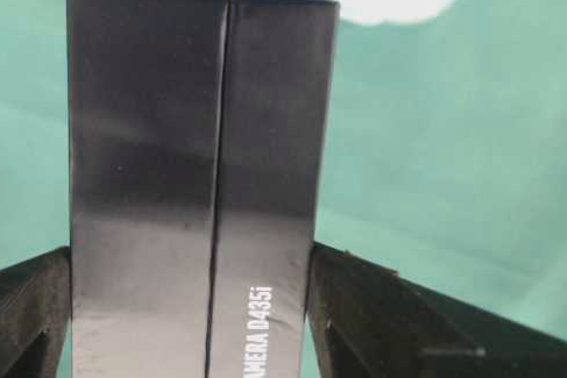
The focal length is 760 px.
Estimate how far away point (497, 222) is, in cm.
49.7
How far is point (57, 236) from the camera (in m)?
0.539
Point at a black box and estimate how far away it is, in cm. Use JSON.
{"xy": [146, 35], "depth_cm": 13.3}
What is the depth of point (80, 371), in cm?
15.9
